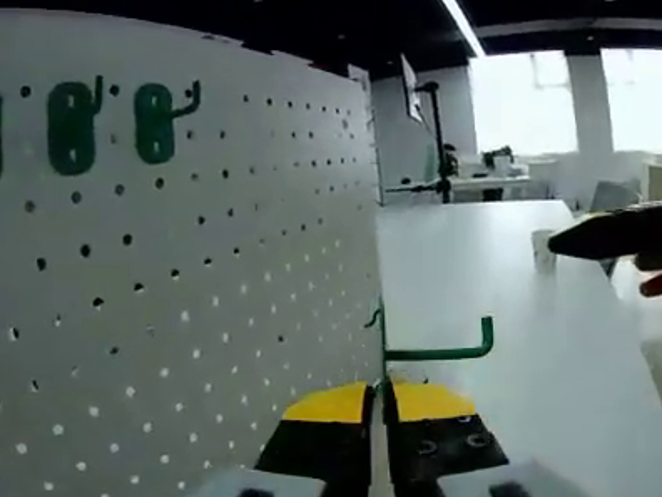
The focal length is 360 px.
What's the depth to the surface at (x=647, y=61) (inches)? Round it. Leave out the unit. 128
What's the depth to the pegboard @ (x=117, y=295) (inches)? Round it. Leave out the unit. 6
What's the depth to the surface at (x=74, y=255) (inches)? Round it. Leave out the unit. 5
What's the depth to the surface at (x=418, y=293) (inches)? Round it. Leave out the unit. 28
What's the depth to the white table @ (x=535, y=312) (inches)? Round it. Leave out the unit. 21
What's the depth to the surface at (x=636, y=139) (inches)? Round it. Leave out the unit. 147
